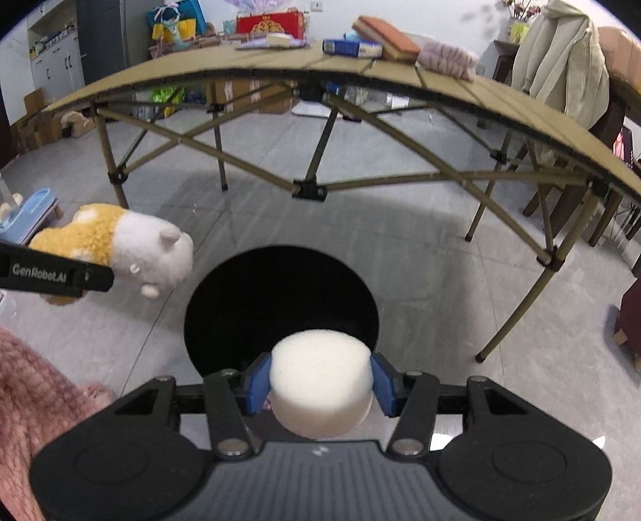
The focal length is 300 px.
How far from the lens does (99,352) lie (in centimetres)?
55.3

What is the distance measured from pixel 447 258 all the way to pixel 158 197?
1.01 meters

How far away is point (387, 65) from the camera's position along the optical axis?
305mm

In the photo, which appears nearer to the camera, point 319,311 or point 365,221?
point 319,311

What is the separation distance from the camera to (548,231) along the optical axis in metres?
0.40

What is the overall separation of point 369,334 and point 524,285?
2.358 feet

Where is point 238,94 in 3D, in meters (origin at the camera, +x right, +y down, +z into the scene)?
(-0.498, -1.165, 1.458)

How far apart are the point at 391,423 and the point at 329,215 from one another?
2.053ft

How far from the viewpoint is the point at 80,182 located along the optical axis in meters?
1.06

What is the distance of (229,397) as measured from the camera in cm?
8.0

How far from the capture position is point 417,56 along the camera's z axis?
345 mm

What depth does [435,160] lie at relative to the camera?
323 mm

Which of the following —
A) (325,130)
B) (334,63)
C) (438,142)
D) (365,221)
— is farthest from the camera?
(438,142)

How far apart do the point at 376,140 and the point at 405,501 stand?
1527 millimetres

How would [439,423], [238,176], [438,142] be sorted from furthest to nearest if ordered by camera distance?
[438,142] > [238,176] > [439,423]

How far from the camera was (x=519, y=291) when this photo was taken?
755 mm

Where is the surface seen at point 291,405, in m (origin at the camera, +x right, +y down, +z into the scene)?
(-0.013, 0.049, 0.120)

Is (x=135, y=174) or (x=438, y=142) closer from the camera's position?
(x=135, y=174)

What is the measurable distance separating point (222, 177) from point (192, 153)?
0.44m

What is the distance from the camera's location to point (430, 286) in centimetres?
74.2

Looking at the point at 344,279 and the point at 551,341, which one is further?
the point at 551,341

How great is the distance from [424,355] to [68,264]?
0.64m

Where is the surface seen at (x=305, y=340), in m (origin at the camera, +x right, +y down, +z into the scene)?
(-0.008, 0.025, 0.143)
